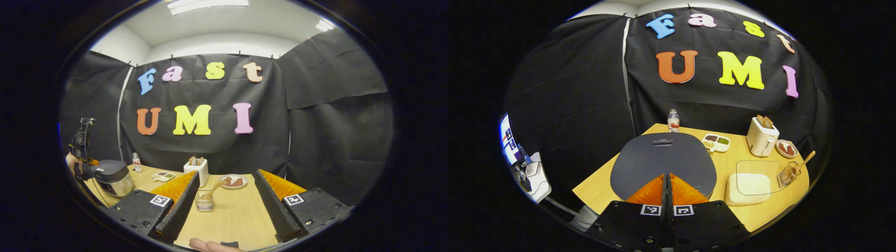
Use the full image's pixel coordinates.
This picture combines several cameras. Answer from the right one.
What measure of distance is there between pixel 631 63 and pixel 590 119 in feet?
1.883

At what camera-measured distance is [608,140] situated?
807 millimetres

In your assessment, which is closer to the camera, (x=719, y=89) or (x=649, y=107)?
(x=719, y=89)

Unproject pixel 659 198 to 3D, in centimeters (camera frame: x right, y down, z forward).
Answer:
(-1.2, 7.7, 8.4)

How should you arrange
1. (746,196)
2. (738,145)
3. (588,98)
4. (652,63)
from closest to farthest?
(746,196) → (738,145) → (588,98) → (652,63)

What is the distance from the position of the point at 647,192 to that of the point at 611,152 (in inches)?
36.40

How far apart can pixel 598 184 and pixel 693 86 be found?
0.784 meters

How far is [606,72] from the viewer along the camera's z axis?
2.064 ft

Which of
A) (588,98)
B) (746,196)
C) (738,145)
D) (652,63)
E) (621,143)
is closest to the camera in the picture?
(746,196)

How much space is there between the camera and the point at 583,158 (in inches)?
25.14

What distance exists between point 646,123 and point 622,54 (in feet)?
2.358

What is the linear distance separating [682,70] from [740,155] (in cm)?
67.1

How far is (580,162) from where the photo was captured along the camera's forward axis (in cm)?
62.4

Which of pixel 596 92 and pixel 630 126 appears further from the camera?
pixel 630 126

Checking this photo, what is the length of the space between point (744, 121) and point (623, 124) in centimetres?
94.6

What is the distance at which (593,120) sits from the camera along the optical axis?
0.675m

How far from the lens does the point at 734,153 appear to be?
0.464 meters

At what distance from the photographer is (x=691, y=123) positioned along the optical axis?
0.794 meters

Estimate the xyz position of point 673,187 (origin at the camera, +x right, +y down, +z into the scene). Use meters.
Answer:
(0.003, 0.077, 0.108)

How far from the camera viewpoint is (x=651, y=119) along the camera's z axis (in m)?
0.898

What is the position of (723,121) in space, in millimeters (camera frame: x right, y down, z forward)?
(362, -38, 713)

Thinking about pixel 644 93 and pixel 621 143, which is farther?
pixel 621 143

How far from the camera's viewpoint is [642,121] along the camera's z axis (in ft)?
3.069
